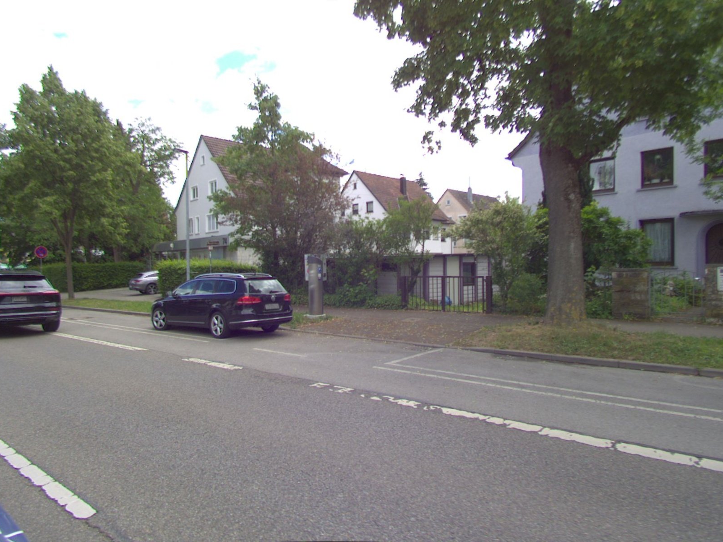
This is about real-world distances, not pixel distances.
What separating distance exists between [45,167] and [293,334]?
1819cm

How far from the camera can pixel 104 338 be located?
34.6 ft

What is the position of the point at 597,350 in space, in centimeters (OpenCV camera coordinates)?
(400, 132, 795)

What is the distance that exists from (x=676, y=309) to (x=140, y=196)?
147 feet

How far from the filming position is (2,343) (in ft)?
32.4

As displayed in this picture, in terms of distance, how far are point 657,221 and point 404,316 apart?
11.1 metres

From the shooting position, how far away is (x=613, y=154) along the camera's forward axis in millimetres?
9345

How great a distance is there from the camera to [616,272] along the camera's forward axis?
11.5m

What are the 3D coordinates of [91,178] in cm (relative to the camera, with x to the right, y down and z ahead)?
(-1337, -444, 2151)

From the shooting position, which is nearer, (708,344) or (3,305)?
(708,344)

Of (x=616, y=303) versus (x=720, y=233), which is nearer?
(x=616, y=303)

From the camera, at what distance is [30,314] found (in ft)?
32.7

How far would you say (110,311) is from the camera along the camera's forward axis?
709 inches

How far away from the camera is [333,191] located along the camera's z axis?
18228 mm

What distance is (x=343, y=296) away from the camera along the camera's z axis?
54.8 ft

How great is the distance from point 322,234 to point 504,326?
9.59 m

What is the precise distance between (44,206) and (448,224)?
18785 mm

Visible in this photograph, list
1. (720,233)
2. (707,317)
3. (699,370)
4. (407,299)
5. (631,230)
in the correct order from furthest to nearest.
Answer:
(720,233) → (407,299) → (631,230) → (707,317) → (699,370)

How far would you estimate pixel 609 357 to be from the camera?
7.66 m

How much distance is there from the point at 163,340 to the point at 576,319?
9009 millimetres

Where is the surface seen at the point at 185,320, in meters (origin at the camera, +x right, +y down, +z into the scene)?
(-4.46, 1.23, 11.14)

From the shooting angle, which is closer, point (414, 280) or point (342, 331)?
point (342, 331)

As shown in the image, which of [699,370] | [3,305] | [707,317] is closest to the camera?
[699,370]
